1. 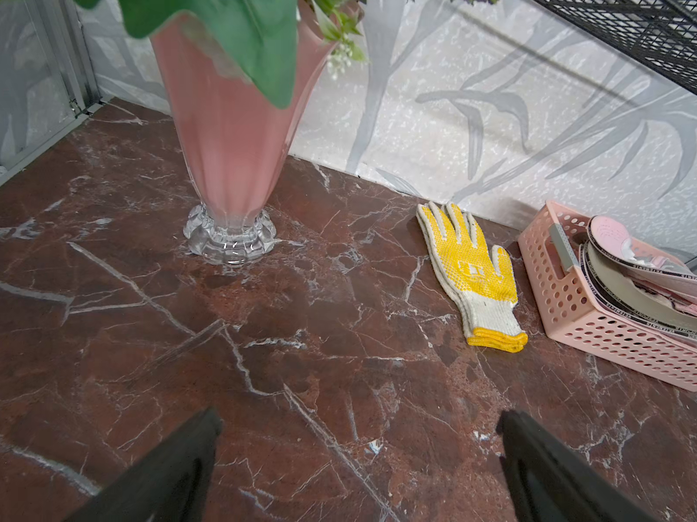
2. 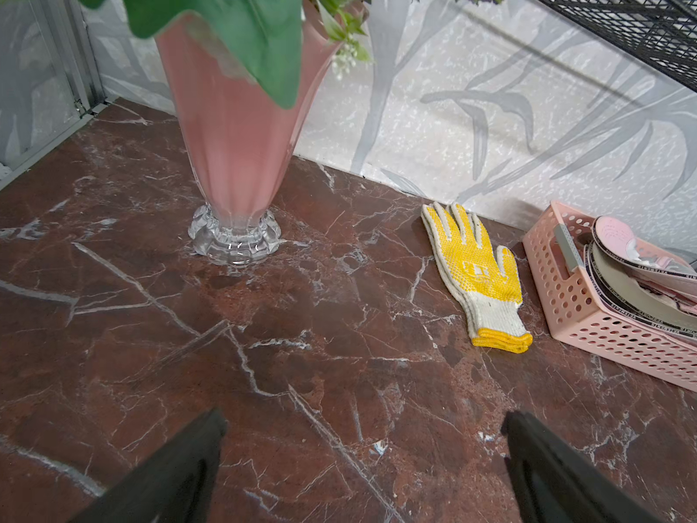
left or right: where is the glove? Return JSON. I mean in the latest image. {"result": "right"}
